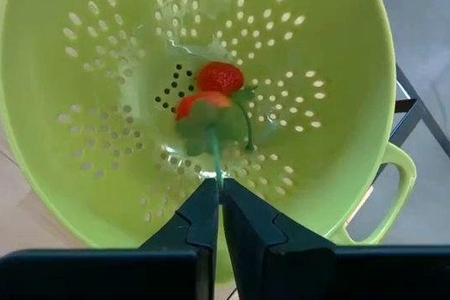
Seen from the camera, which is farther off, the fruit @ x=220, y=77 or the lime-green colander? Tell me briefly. The fruit, I'd say.
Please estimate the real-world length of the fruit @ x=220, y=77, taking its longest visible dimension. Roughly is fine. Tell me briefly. Looks like 3 cm.
